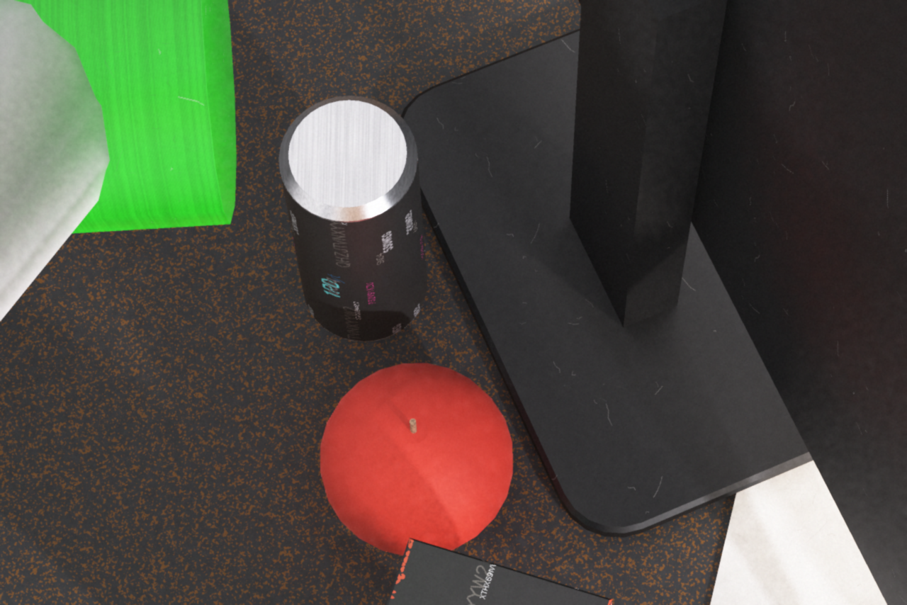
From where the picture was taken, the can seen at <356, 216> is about 96.6 cm away.
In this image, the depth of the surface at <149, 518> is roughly 106.0 cm.
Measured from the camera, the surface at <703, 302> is 107.8 cm away.
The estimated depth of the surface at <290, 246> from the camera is 110.5 cm.
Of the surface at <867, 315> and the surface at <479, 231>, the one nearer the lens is the surface at <867, 315>.
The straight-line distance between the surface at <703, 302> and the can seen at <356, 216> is 18.4 cm.
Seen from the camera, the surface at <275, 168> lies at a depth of 111.9 cm.
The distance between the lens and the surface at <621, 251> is 101.7 cm.
